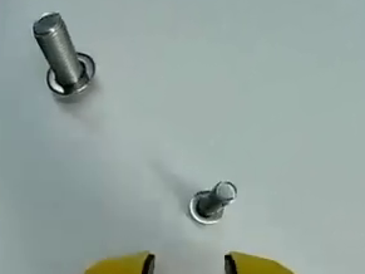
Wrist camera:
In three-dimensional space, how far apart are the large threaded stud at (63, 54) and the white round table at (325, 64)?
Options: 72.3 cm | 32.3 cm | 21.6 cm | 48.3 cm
21.6 cm
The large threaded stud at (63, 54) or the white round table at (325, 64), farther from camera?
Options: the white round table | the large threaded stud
the white round table
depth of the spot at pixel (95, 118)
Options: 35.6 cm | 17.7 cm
17.7 cm
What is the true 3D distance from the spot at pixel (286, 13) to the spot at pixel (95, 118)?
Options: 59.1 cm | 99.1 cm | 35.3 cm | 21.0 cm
21.0 cm
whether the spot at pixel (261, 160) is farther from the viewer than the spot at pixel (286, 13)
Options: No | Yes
No
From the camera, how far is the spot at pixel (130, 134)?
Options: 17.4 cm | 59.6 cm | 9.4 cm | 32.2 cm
17.4 cm
